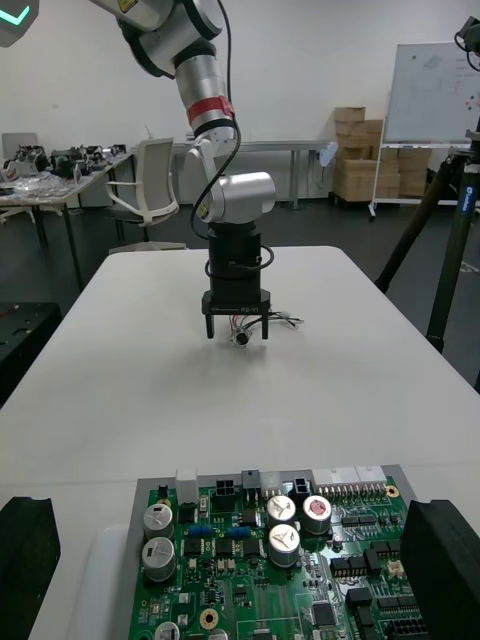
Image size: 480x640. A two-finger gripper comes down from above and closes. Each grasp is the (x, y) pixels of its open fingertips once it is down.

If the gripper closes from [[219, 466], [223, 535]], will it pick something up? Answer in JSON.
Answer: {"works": true}

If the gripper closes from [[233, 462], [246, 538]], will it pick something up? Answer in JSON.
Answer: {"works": false, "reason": "blocked"}

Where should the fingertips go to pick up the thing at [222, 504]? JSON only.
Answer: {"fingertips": [[220, 463], [227, 540]]}

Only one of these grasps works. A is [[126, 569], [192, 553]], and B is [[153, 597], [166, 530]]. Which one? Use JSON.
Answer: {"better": "A", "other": "blocked"}

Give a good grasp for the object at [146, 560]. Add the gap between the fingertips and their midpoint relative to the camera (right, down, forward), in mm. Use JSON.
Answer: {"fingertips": [[132, 562], [188, 567]], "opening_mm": 33, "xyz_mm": [-43, 140, 224]}

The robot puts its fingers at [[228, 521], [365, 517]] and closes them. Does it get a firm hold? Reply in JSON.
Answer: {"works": true}

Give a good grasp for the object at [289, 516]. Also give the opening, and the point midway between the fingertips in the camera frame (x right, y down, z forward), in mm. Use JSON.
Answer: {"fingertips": [[244, 544], [344, 512]], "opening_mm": 68, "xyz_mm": [38, 129, 243]}

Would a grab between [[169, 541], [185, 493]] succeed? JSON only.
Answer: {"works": false, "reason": "finger_hits_object"}

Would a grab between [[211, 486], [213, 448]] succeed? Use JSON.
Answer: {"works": false, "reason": "finger_hits_object"}

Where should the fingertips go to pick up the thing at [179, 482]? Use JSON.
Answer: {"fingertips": [[152, 502], [221, 484]]}

